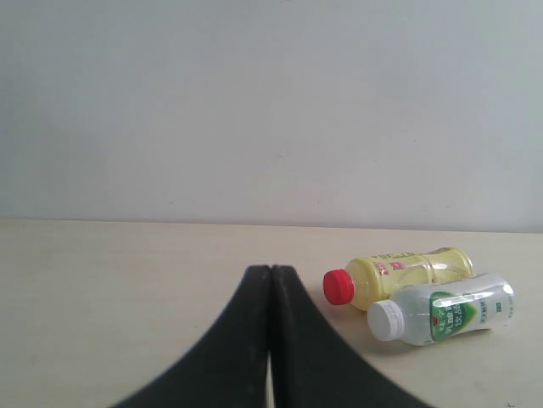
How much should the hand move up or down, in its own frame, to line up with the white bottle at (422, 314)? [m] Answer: It's 0.207 m down.
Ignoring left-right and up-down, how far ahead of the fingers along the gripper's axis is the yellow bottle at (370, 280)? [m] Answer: The yellow bottle at (370, 280) is 0.318 m ahead.
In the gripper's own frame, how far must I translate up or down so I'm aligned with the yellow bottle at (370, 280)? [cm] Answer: The gripper should go 20.3 cm down.
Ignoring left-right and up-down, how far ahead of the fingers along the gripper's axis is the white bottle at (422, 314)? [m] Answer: The white bottle at (422, 314) is 0.260 m ahead.
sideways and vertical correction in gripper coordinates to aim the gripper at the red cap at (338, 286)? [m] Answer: You'd move 0.078 m right and 0.212 m down.
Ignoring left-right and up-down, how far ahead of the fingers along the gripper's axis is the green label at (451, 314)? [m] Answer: The green label at (451, 314) is 0.269 m ahead.
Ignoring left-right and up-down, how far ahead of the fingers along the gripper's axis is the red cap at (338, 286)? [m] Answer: The red cap at (338, 286) is 0.317 m ahead.
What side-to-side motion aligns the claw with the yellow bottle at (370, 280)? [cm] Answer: Probably 11.5 cm right.
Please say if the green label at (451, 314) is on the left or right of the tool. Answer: Right.
